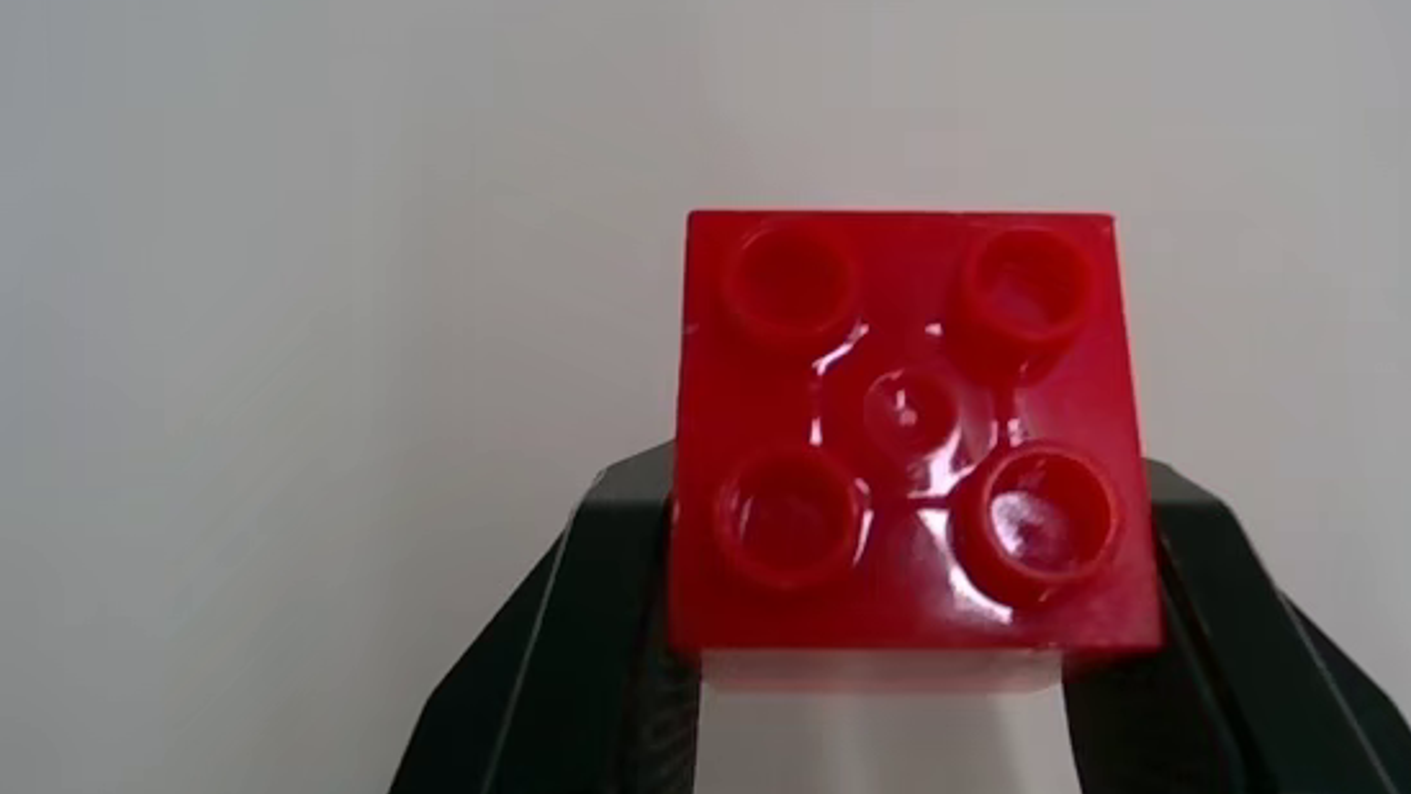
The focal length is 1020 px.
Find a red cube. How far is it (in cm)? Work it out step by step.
Pixel: (911, 484)
Edge pixels: (677, 448), (1139, 448)
Apparent size = 1139 - 677 = 462 px
Real size ~ 3.2 cm
Distance from the camera = focal length * real size / apparent size = 1020 * 3.2 / 462 = 7.1 cm
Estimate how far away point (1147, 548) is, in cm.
6.9
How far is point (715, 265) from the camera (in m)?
0.074
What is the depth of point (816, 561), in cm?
6.6
